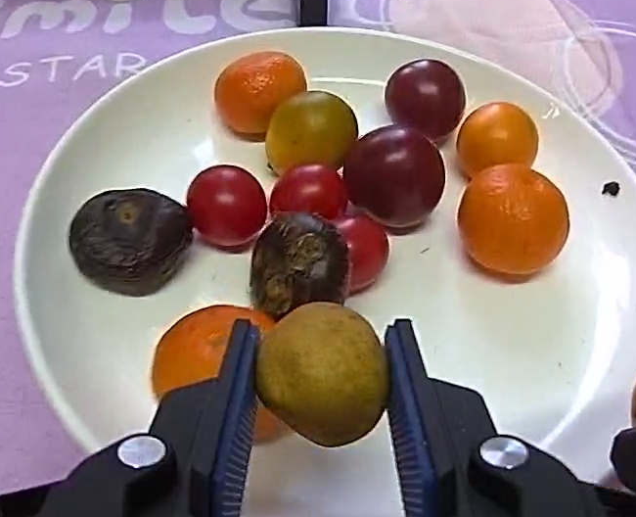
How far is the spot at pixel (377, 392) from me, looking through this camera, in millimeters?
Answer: 109
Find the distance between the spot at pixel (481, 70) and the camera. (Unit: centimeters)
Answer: 28.8
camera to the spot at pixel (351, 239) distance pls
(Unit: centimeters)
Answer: 21.4
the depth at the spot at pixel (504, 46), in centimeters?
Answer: 33.8
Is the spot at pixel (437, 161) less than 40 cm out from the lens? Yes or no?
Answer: Yes
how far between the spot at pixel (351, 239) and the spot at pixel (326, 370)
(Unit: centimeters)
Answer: 11.1
